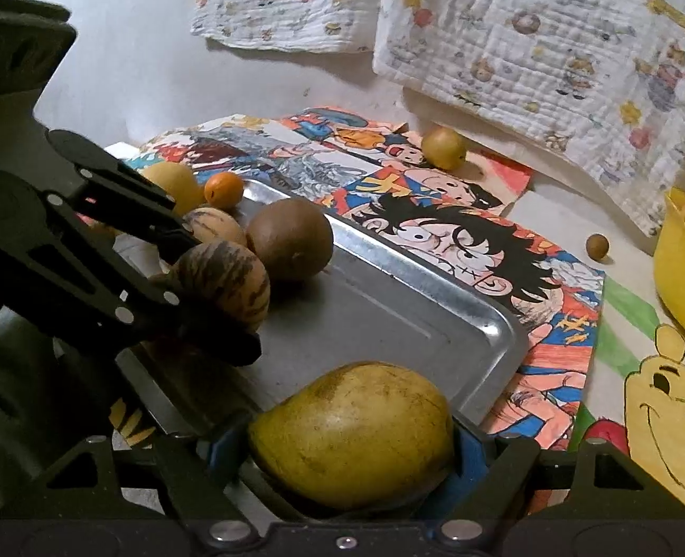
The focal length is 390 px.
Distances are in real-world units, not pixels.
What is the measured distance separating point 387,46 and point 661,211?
0.400m

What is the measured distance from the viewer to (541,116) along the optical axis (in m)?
0.414

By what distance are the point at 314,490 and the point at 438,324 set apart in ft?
0.530

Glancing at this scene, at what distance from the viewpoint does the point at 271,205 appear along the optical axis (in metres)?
0.256

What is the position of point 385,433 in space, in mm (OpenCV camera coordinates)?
(12, 41, 100)

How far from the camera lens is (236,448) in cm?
11.1

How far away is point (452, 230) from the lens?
1.136 ft

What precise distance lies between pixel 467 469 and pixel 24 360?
0.225 metres

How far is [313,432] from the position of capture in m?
0.104

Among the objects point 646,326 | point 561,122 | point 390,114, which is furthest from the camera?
point 390,114

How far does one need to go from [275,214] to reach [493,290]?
0.168 m

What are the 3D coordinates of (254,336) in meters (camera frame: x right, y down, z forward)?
(-0.039, 0.025, 0.169)

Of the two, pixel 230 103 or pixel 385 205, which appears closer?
pixel 385 205

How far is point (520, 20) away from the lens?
37.3 centimetres

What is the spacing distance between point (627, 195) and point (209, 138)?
20.09 inches

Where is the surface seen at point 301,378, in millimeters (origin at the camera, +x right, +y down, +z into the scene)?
(-21, 51, 198)

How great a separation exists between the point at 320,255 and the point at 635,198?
39.3 centimetres

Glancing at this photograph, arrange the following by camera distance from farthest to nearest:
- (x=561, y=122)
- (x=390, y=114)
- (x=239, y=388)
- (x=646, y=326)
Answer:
(x=390, y=114) > (x=561, y=122) > (x=646, y=326) > (x=239, y=388)

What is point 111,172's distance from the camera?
0.173 metres

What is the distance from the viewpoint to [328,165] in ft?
1.445

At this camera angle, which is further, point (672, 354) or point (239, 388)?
point (672, 354)

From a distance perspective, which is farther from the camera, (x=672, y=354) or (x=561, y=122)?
(x=561, y=122)

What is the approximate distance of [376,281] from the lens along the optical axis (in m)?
0.273
